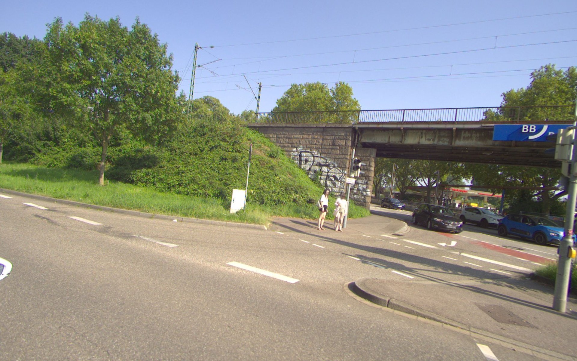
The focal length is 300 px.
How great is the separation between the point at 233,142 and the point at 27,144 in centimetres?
2107

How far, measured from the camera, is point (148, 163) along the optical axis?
18828 mm

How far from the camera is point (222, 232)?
30.4ft

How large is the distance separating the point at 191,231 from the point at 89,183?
11383 millimetres

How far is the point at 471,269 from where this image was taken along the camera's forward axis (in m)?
7.99

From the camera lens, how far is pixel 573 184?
5.07 m

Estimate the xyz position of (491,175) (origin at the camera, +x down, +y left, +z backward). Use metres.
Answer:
(-2.50, -39.69, -58.24)

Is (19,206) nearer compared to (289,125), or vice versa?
(19,206)

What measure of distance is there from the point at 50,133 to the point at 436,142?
3225 cm

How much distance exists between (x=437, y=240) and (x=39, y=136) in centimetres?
3344

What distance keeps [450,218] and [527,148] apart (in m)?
6.52

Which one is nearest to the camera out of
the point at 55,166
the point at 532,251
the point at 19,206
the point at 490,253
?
the point at 19,206

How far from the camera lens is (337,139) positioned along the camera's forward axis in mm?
22855

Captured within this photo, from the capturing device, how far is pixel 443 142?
20.1m

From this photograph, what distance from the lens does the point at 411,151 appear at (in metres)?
24.3

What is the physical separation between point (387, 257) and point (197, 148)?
53.1 feet

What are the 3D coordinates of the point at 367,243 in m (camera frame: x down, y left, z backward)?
(1.85, -2.72, -10.36)

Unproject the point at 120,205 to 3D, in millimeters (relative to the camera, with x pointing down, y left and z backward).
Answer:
(587, 6102, -10696)

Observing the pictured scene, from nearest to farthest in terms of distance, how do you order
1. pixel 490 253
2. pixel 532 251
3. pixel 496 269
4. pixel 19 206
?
pixel 496 269 < pixel 19 206 < pixel 490 253 < pixel 532 251

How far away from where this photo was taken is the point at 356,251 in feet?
28.4

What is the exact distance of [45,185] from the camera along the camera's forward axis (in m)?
14.2

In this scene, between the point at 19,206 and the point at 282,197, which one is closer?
the point at 19,206

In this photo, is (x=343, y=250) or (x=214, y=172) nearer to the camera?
(x=343, y=250)
